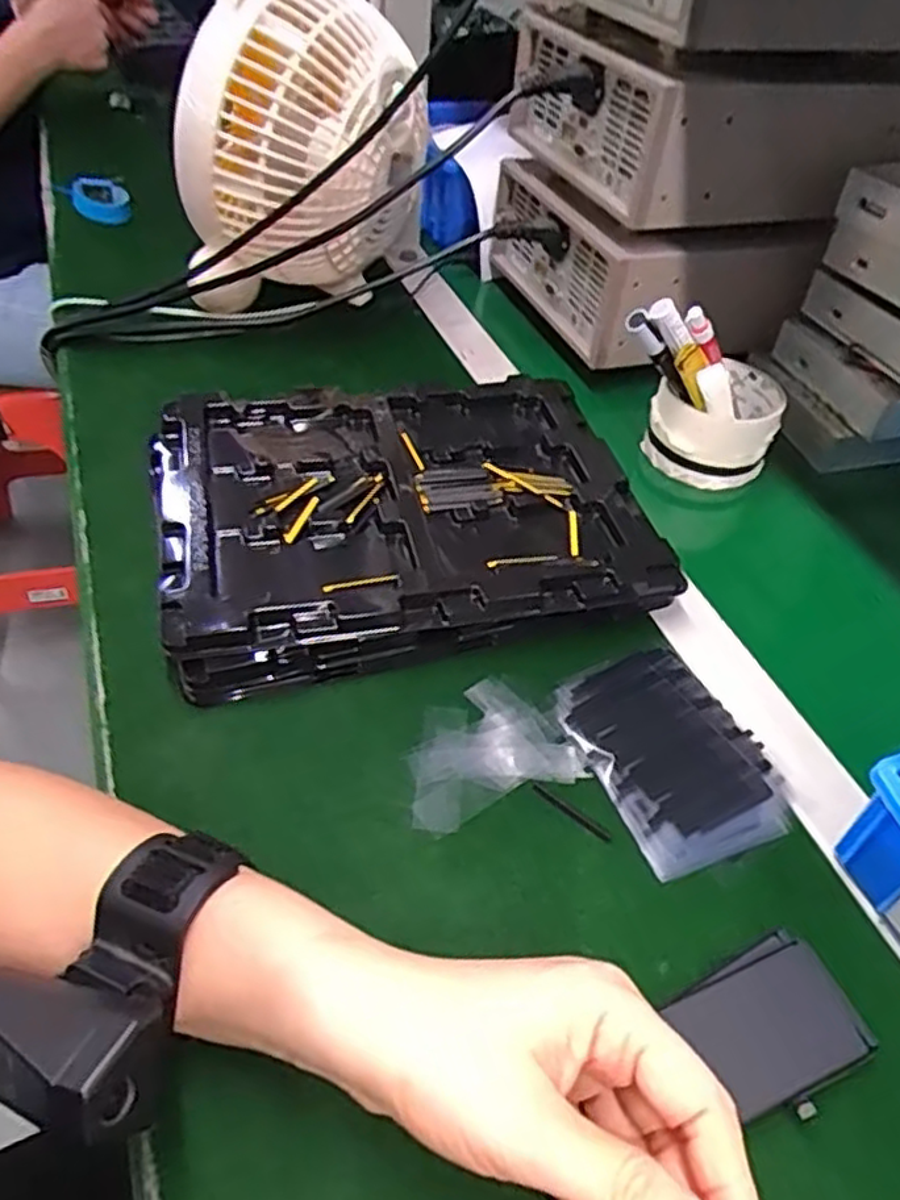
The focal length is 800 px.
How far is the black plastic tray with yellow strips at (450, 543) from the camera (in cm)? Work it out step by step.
Opposite edges: (163, 650), (668, 542)
True size ≈ 29.9 cm
Apparent size = √((668 − 163)² + (650 − 542)²) = 516 px
Depth = focal length × true size ÷ apparent size = 800 × 29.9 ÷ 516 = 46.4 cm
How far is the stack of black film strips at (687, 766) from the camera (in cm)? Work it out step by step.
Opposite edges: (613, 662), (736, 856)
True size ≈ 11.2 cm
Apparent size = √((736 − 613)² + (856 − 662)²) = 230 px
Depth = focal length × true size ÷ apparent size = 800 × 11.2 ÷ 230 = 39.0 cm
